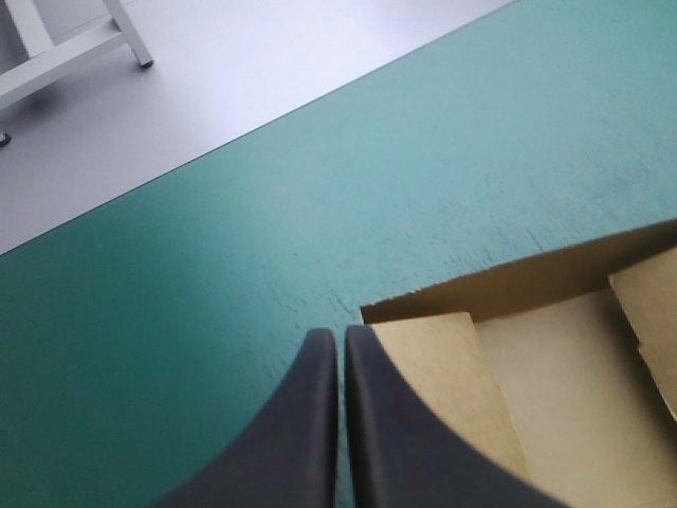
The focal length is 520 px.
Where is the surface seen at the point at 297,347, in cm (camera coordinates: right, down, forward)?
(-3.4, 11.1, 48.6)

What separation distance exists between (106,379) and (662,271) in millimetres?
486

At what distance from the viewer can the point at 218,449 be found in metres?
0.455

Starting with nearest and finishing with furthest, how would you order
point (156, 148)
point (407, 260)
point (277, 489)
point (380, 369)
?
point (277, 489) < point (380, 369) < point (407, 260) < point (156, 148)

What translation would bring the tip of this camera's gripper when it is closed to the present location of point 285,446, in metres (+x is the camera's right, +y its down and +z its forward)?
(-0.008, -0.002, -0.048)

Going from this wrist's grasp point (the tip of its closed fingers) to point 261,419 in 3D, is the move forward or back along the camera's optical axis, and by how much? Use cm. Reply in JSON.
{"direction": "back", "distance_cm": 4.0}

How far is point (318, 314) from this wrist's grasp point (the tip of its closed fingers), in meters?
0.380

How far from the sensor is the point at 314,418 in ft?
0.261

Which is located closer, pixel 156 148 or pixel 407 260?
pixel 407 260

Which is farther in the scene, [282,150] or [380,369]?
[282,150]

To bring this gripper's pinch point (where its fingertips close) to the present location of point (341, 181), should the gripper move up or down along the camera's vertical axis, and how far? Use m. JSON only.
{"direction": "up", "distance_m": 0.081}

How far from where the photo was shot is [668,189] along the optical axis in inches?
19.95

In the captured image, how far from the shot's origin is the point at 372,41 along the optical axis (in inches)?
58.40

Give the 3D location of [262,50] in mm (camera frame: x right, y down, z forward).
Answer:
(-206, -514, 1518)

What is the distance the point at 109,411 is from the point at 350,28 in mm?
1300

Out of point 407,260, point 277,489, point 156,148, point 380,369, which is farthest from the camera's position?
point 156,148

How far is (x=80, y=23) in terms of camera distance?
1.578 m

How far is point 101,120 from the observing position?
1474 mm

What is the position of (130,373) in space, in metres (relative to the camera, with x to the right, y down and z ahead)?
(-0.192, 0.137, 0.497)

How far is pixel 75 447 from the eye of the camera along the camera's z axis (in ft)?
1.547

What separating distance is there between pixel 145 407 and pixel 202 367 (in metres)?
0.060

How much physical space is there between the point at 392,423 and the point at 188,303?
0.471m

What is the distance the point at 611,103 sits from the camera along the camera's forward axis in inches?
22.11

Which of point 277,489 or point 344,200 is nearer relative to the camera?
point 277,489

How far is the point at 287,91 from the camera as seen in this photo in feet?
4.718

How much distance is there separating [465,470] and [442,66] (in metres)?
0.602

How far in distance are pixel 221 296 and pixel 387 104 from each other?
0.932 feet
